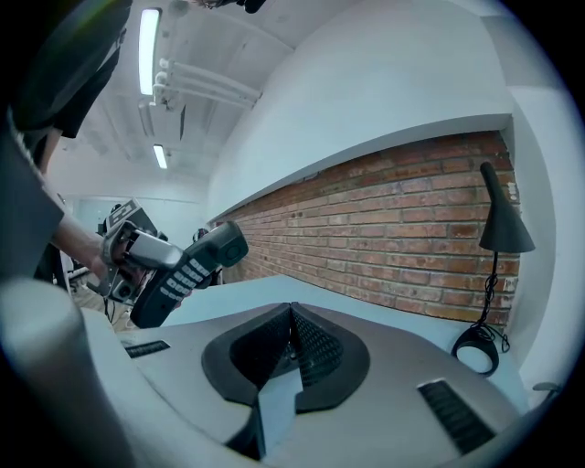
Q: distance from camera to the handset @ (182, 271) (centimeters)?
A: About 12.9 cm.
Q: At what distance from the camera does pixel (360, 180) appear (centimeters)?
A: It's about 60.2 cm away.
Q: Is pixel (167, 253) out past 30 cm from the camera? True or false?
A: False.
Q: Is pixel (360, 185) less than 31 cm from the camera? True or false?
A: False.
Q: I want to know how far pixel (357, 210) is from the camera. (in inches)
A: The camera is 24.2 in from pixel (357, 210).
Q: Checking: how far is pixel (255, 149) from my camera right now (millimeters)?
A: Roughly 1240 mm from the viewpoint.
